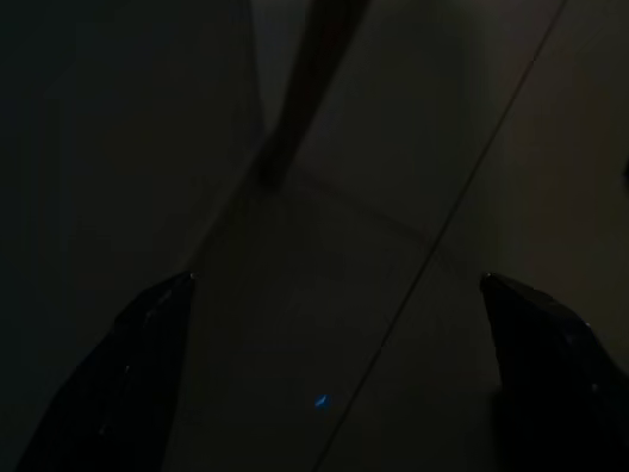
What distance is there between the point at (x=167, y=290) and the point at (x=448, y=254)?
1: 65.4 cm
2: 34.1 cm
3: 9.2 cm
4: 17.7 cm

1: 65.4 cm

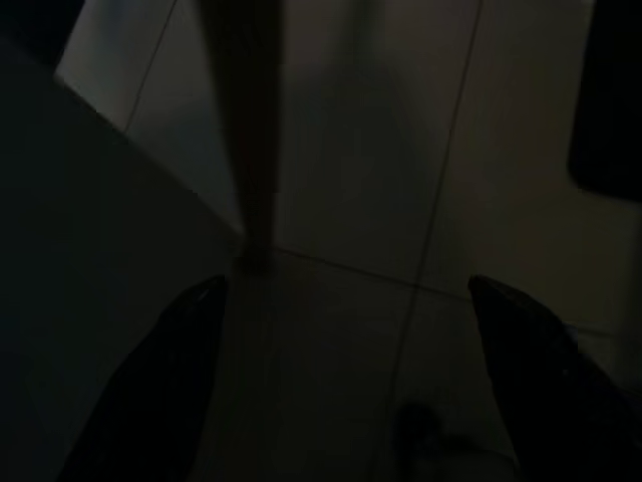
What distance is there between the point at (x=418, y=340) and the point at (x=148, y=46)?
1: 130.9 cm
2: 25.6 cm
3: 76.0 cm
4: 44.1 cm

3: 76.0 cm

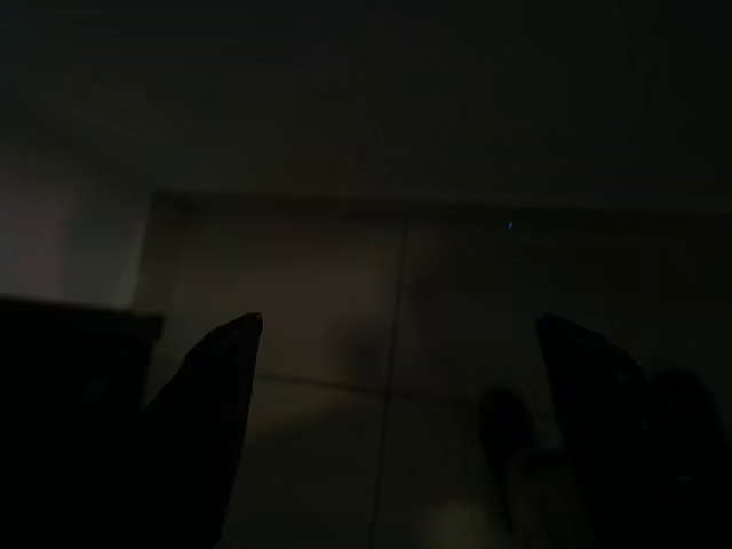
What distance is there between the point at (x=335, y=383) and the point at (x=122, y=309)?
1: 34.7 cm
2: 21.3 cm

1: 34.7 cm

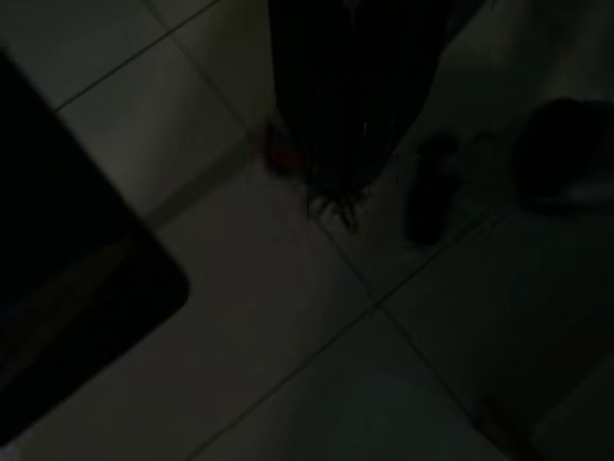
What distance is there between the point at (x=174, y=197) and the point at (x=196, y=50)?
1: 25.4 cm
2: 15.3 cm

1: 25.4 cm

